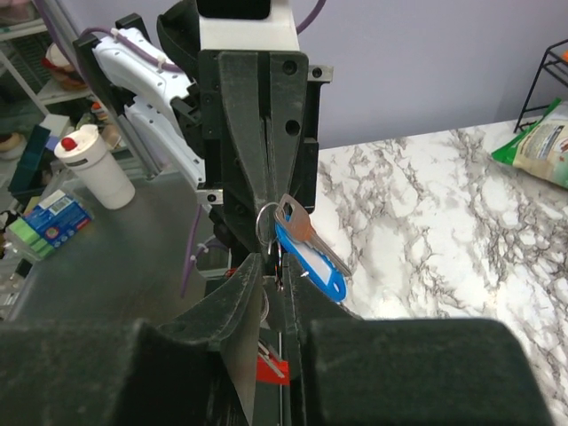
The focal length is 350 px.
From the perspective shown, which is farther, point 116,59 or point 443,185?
point 443,185

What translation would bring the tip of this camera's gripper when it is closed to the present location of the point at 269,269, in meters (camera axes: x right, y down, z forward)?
(-0.002, 0.005, 0.010)

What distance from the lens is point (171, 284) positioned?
1.992 ft

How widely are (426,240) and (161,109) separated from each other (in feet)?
1.456

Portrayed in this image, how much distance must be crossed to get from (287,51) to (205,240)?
1.659 feet

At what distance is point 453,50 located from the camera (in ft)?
2.107

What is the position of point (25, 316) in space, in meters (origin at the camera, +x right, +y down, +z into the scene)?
(-0.471, 0.183, 0.621)

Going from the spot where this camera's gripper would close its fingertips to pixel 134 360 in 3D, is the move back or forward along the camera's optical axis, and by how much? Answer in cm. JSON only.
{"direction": "back", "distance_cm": 10.9}

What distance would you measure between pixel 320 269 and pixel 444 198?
0.530 m

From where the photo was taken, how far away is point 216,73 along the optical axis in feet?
0.638

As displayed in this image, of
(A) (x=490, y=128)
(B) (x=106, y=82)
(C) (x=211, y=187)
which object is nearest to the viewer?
(C) (x=211, y=187)

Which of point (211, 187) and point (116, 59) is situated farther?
point (116, 59)

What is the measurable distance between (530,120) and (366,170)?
1.115 ft

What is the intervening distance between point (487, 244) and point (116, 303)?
0.626 meters

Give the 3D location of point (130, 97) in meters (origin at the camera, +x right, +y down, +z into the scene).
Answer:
(-0.220, -0.167, 0.490)

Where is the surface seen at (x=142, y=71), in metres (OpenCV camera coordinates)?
(-0.163, -0.162, 0.391)

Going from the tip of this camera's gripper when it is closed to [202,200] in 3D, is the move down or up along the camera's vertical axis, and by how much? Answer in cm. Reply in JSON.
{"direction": "up", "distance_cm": 2.9}

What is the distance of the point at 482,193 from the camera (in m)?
0.612

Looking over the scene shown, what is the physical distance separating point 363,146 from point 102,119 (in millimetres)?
1798

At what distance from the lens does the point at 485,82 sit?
2.276ft

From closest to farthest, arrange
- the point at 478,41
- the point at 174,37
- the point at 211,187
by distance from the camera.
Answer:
the point at 211,187 → the point at 174,37 → the point at 478,41

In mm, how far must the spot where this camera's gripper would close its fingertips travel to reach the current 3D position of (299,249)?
19

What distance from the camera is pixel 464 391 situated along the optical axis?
0.030 m

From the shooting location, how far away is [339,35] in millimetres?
616

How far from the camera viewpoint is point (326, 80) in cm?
21.0

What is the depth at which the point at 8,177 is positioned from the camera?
2.190 m

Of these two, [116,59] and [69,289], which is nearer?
[116,59]
